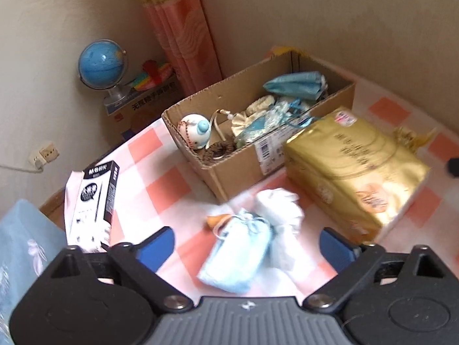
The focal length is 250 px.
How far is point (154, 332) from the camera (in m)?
0.045
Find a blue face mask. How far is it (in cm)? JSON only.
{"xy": [229, 269], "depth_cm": 20.4}
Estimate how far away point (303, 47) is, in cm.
48.3
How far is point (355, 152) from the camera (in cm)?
22.1
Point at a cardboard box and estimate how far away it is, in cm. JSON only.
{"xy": [231, 175], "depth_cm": 25.7}
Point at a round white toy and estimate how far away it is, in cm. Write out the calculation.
Pixel: (195, 128)
Edges: (186, 115), (206, 144)
Span in the image = √((206 − 186)² + (144 − 115)²) = 35 px
Physical span ≈ 4.5 cm
Depth = focal length × physical span ÷ span in the image = 250 × 4.5 ÷ 35 = 32.1 cm
